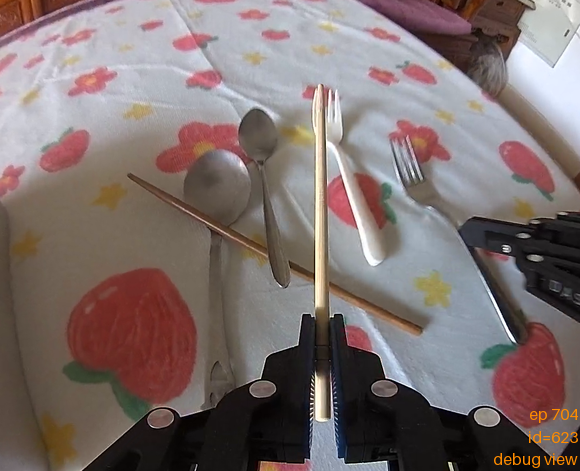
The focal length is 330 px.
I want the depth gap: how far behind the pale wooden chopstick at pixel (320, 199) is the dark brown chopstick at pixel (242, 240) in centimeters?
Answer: Roughly 3.5 cm.
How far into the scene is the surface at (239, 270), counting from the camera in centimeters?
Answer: Roughly 18.4 cm.
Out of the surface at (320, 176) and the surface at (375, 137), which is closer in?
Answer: The surface at (320, 176).
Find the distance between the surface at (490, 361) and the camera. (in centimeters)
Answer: Roughly 16.7 cm.
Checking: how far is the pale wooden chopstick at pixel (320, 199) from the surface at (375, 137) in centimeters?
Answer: Roughly 13.7 cm.
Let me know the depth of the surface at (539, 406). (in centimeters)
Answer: Roughly 14.9 cm.
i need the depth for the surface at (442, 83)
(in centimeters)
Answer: Roughly 34.2 cm.
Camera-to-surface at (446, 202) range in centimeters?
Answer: Roughly 23.2 cm.
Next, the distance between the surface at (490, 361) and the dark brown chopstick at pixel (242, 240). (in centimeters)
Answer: Roughly 17.1 cm.
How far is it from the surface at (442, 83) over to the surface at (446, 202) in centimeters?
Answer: Roughly 20.7 cm.
